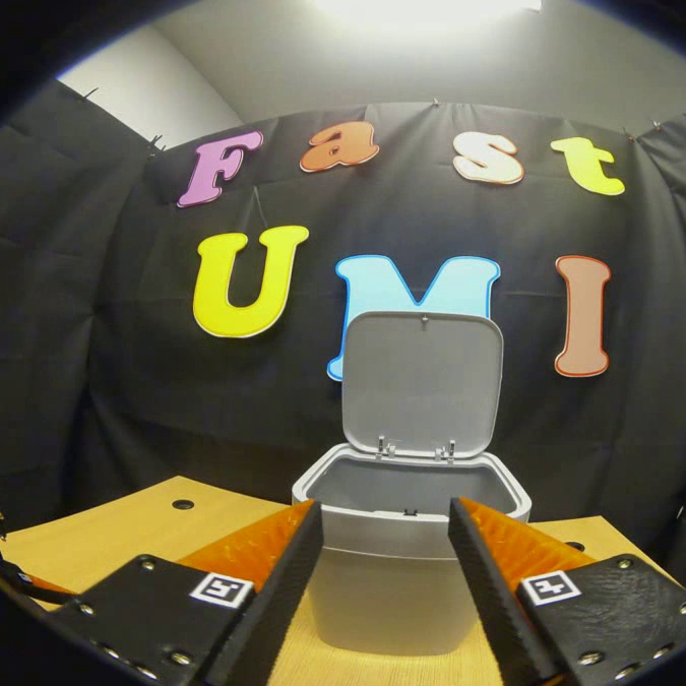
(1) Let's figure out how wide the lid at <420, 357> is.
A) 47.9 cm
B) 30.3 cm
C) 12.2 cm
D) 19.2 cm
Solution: D
